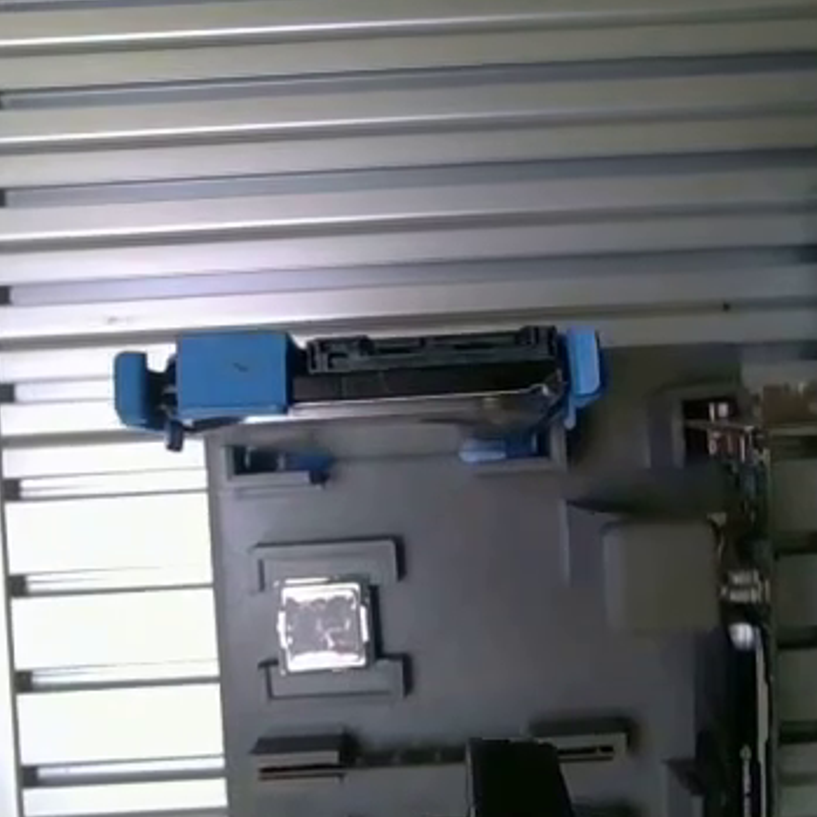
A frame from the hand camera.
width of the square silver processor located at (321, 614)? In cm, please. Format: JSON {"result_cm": 3.5}
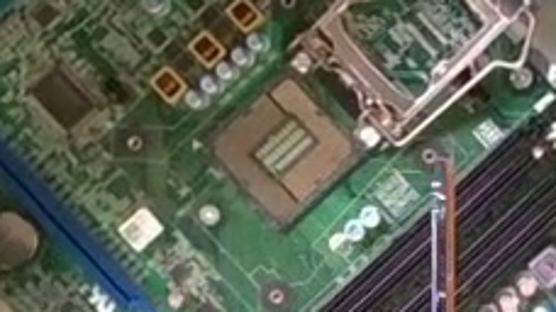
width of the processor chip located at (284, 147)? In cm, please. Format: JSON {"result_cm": 4.0}
